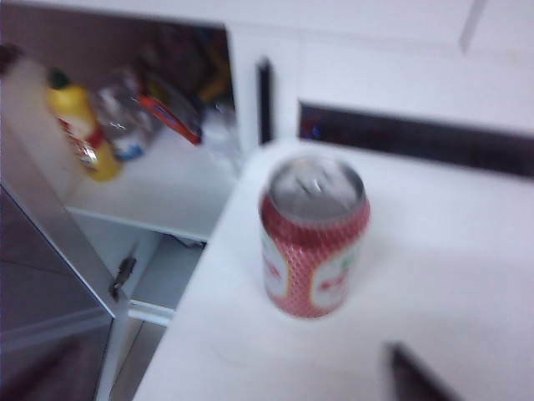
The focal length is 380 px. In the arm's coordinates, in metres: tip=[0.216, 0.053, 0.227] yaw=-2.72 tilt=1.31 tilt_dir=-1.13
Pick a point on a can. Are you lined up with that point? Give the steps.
Can: at (314, 238)
Spot straight below the gripper: below the image
Error right in the image ~ 0.026 m
Error up in the image ~ 0.087 m
Image right, in the arm's axes = (cos(yaw), sin(yaw)) = (cos(-2.72), sin(-2.72)) = (-0.912, -0.409)
Image up, in the arm's axes = (-sin(yaw), cos(yaw)) = (0.409, -0.912)
Move = error right * image right + error up * image up = 0.026 * (-0.912, -0.409) + 0.087 * (0.409, -0.912) = (0.012, -0.090) m
Goal = tip + move = (0.216, 0.053) + (0.012, -0.090) = (0.228, -0.037) m
Distance to move = sqrt(0.012**2 + (-0.090)**2) = 0.091 m
Lined up (within 0.02 m)? 0.091 >= 0.02, so no
